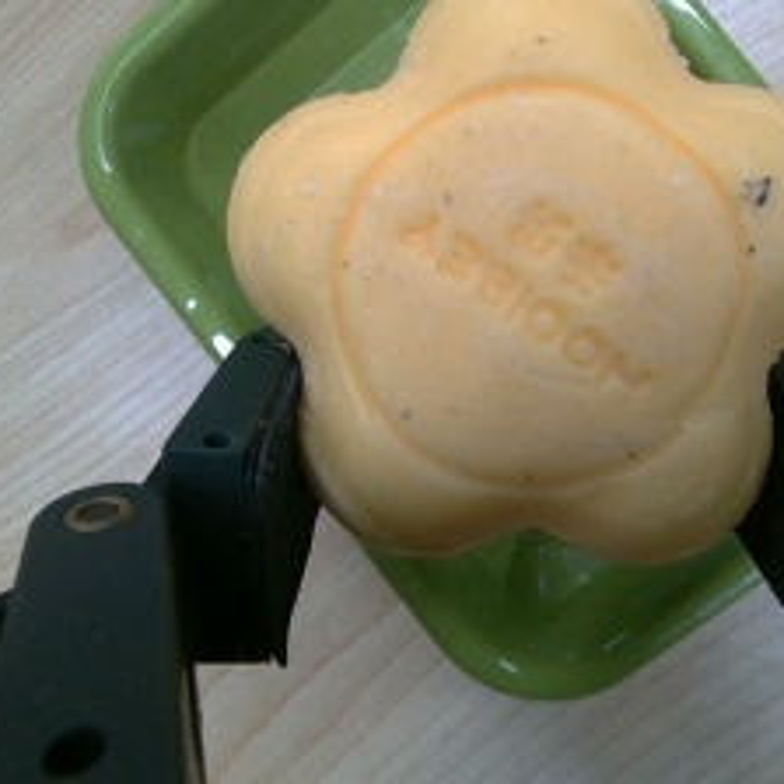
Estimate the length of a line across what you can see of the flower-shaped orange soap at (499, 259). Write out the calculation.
True size ≈ 6.0 cm
Edges: (300, 109), (764, 459)
Size in pixels = √((764 - 300)² + (459 - 109)²) = 581 px
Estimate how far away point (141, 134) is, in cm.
11.9
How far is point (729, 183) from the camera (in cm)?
6.9
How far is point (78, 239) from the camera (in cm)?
16.0
